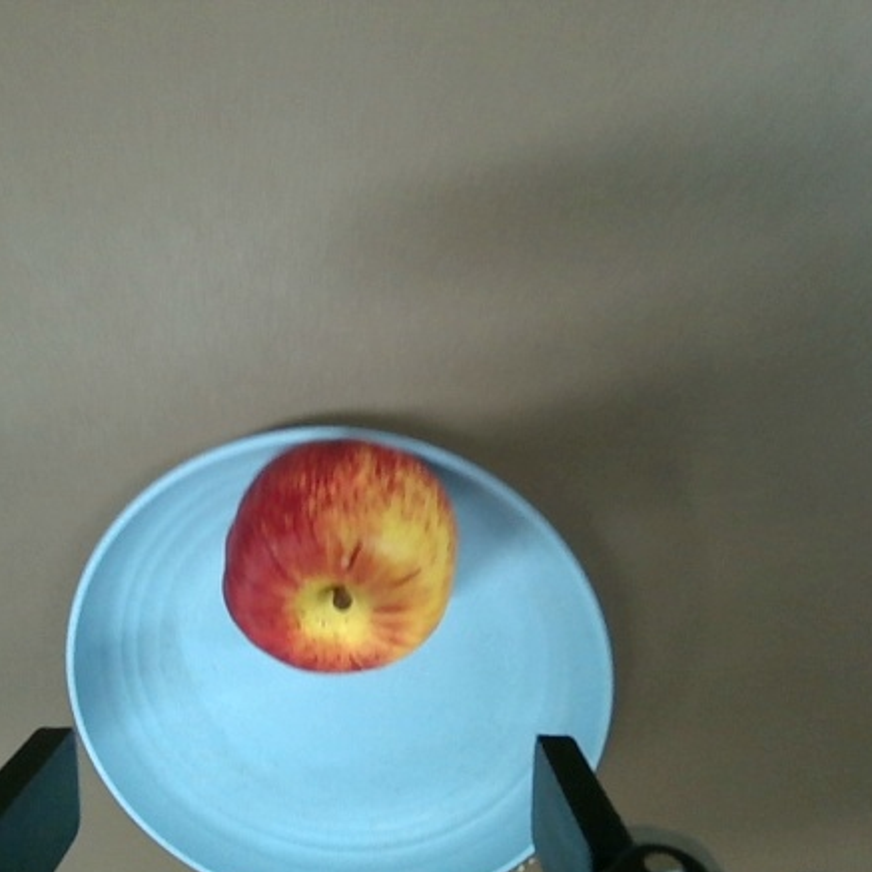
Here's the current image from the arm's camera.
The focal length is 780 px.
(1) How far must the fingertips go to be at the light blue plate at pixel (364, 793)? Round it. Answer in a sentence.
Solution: The light blue plate is 0.16m away.
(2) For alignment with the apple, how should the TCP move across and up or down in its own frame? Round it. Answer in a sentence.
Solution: Jog 0.01m to the right and 0.05m up.
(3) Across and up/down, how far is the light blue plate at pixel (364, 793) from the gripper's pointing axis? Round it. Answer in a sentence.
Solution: Move 0.01m to the right and 0.07m down.
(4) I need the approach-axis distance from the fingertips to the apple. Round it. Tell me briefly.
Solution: Still 0.05m.
